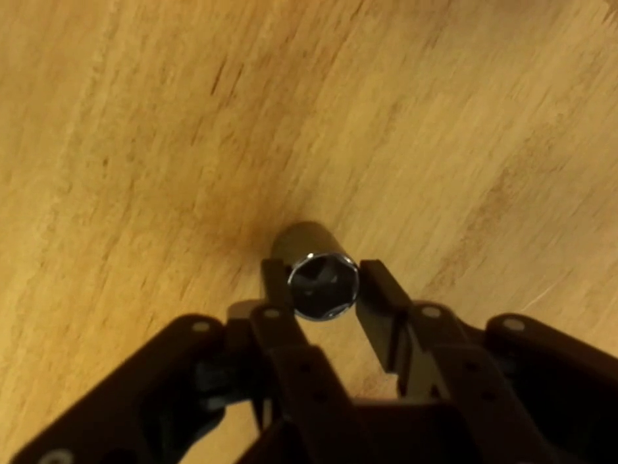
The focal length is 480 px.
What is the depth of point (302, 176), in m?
0.173
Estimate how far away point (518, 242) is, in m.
0.197
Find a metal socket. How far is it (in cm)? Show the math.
Location: (311, 246)
Edges: (298, 223), (337, 316)
Apparent span = √((337 - 298)² + (316 - 223)²) = 101 px
Real span ≈ 3.6 cm
Distance from the camera = focal length × real span / apparent span = 480 × 3.6 / 101 = 17.1 cm
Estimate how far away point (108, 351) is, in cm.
18.7
